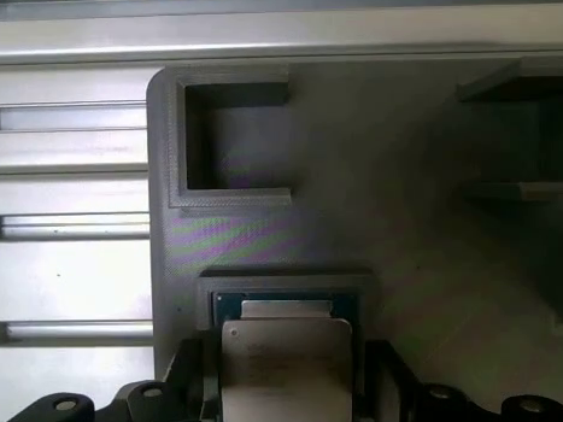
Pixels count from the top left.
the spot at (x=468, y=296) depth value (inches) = 6.6
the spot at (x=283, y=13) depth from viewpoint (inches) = 6.5
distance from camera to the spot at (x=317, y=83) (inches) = 6.4
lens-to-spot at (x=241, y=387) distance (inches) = 5.9
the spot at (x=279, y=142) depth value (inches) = 6.4
